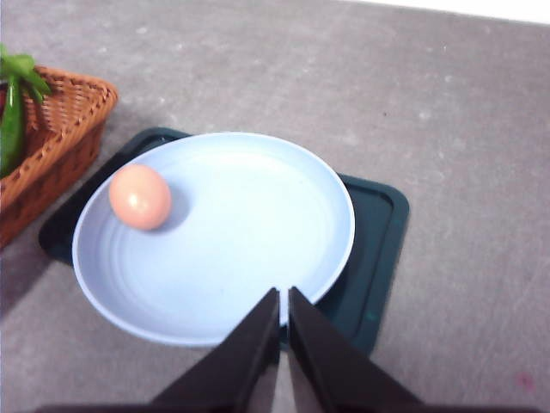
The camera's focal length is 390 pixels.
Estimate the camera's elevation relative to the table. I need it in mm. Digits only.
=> 245
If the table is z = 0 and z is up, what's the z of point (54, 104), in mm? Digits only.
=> 36
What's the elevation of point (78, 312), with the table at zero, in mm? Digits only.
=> 0
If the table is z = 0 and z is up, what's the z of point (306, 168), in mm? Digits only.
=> 22
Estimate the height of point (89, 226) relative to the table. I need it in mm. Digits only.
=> 29
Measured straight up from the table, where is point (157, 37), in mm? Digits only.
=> 0
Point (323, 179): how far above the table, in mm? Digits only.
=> 25
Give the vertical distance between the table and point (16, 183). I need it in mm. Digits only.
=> 61
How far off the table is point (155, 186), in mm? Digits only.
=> 43
